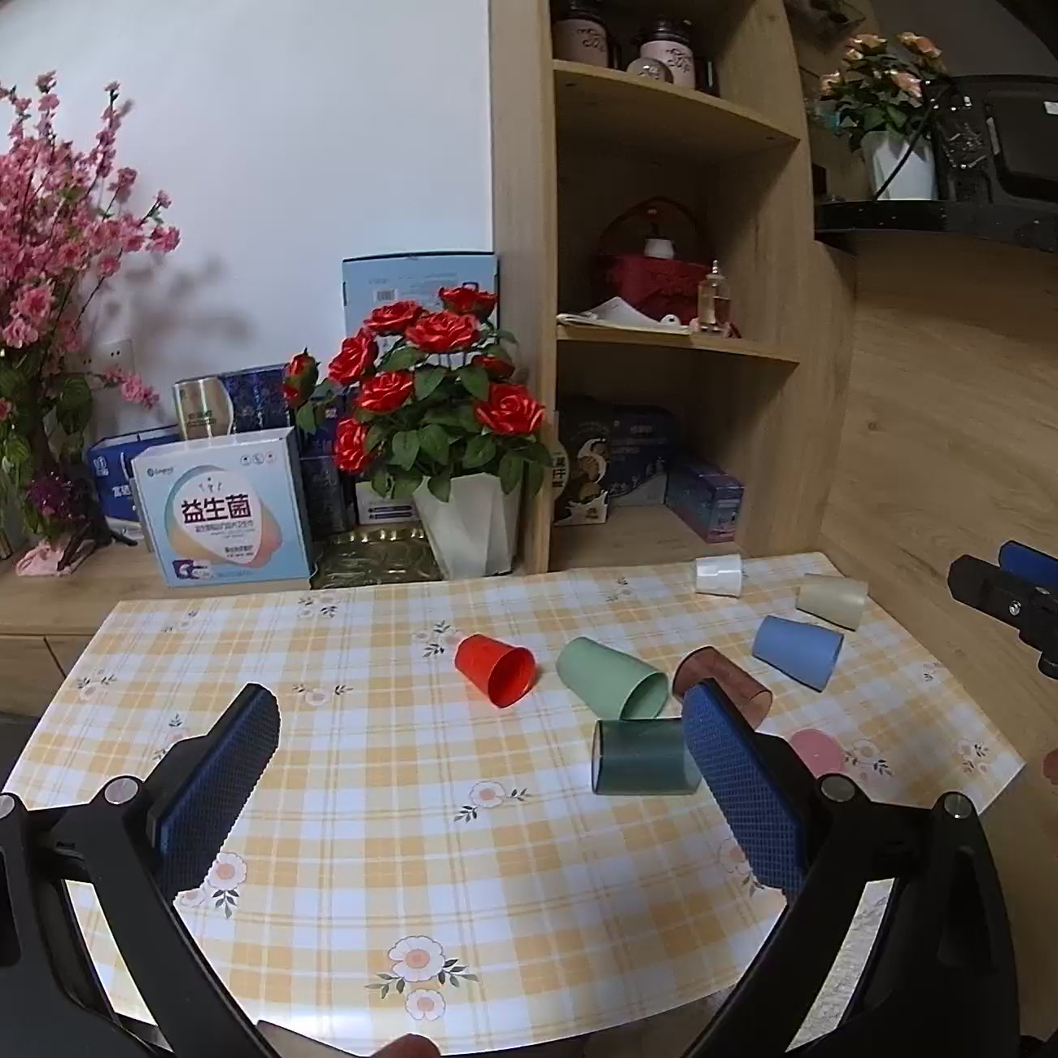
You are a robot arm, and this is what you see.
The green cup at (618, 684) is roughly 6.5 cm across.
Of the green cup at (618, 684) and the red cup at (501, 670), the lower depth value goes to the green cup.
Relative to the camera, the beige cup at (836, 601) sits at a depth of 57.8 cm.
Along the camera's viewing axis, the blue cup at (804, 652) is 48.0 cm out.
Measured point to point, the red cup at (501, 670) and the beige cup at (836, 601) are 49.0 cm apart.
